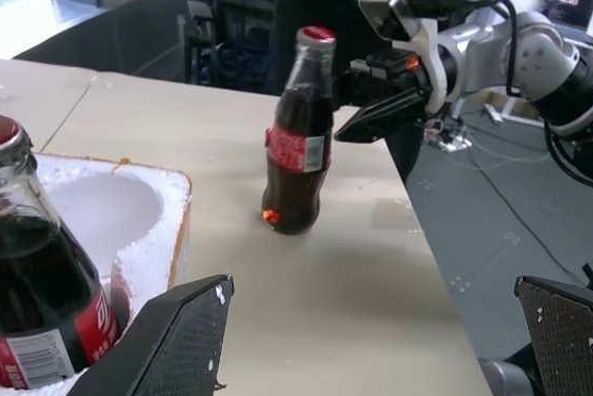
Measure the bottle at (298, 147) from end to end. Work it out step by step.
Physical span ≈ 17.5 cm
Edges: (291, 233), (308, 27)
Span in the image = √((308 − 291)² + (233 − 27)²) = 207 px
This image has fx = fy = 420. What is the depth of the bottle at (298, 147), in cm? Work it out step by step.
Depth = focal length × physical span / span in the image = 420 × 17.5 / 207 = 35.5 cm
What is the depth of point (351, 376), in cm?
30.0
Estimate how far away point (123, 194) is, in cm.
25.0
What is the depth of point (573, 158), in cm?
39.4
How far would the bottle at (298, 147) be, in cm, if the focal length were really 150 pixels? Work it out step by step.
Depth = focal length × physical span / span in the image = 150 × 17.5 / 207 = 12.7 cm
